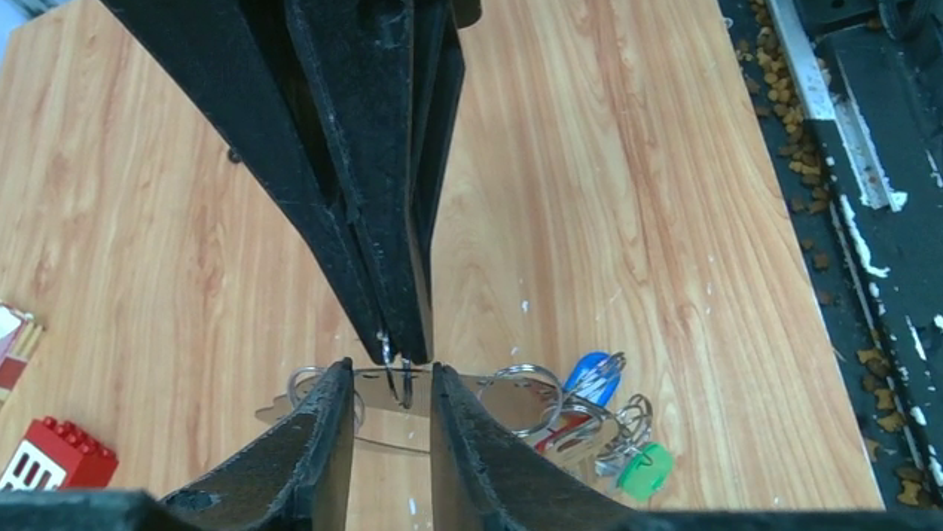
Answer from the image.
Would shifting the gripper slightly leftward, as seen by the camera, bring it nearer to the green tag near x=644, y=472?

No.

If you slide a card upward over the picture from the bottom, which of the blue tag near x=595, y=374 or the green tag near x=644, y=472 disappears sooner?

The green tag.

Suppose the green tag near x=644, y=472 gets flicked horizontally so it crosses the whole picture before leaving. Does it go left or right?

Left.

